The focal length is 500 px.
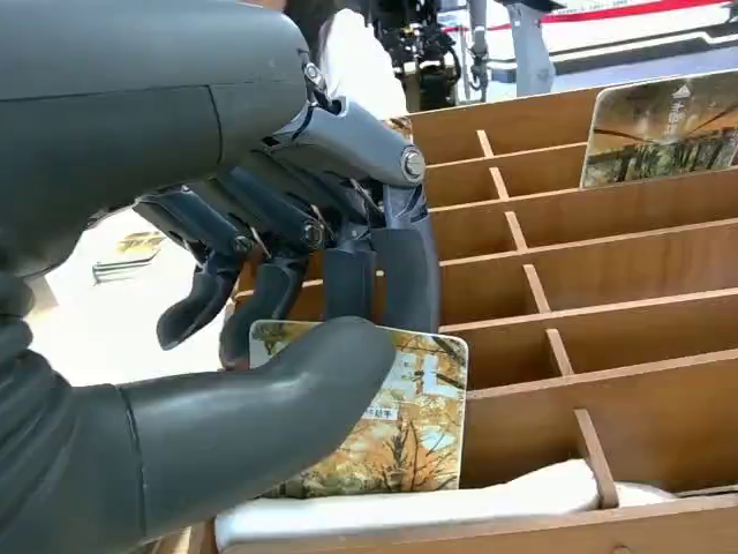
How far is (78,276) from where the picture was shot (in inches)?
17.77

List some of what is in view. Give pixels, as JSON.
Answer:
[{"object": "rack", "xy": [669, 300]}, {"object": "card", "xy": [413, 429]}]

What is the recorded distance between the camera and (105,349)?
35.7 centimetres

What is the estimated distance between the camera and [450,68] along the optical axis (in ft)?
6.27

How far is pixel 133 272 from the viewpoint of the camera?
0.48m

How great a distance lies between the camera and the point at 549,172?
21.5 centimetres
